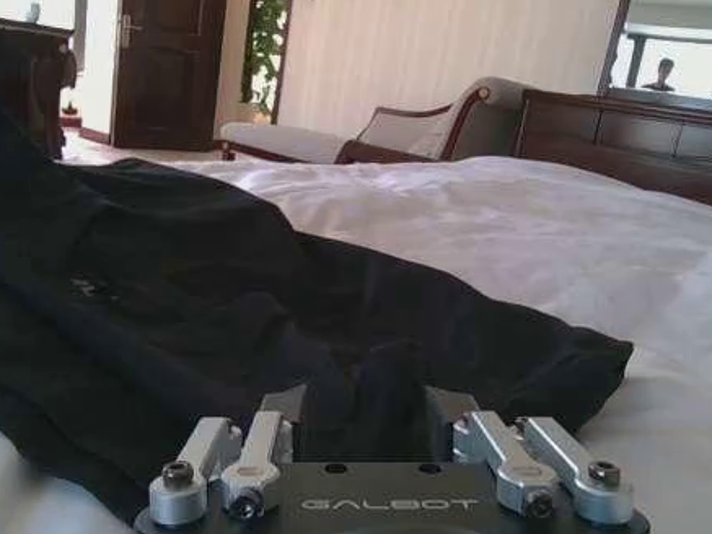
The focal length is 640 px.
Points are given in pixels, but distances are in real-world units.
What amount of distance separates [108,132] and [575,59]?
345.1 centimetres

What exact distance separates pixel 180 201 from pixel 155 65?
4917mm

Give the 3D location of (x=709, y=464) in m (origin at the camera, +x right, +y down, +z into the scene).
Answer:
(0.164, 0.092, 0.299)

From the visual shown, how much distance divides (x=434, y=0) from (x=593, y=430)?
406.8 centimetres

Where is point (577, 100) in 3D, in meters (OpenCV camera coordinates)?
(1.060, -0.802, 3.072)

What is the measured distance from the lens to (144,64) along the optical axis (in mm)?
4878

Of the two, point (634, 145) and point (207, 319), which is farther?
point (634, 145)

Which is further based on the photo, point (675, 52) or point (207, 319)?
point (675, 52)

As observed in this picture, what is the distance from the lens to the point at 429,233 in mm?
684

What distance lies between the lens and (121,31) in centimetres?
468.6

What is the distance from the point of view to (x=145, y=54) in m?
4.87

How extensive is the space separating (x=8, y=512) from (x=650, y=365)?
1.319 ft

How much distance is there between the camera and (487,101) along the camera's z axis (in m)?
3.08

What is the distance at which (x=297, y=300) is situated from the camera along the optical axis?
42.1cm

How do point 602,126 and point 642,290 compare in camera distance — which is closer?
point 642,290

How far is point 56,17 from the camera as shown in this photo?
494.4 centimetres

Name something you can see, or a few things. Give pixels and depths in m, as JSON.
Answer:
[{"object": "shirt", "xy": [150, 290], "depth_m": 0.391}]

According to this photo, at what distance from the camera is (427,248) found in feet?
2.10
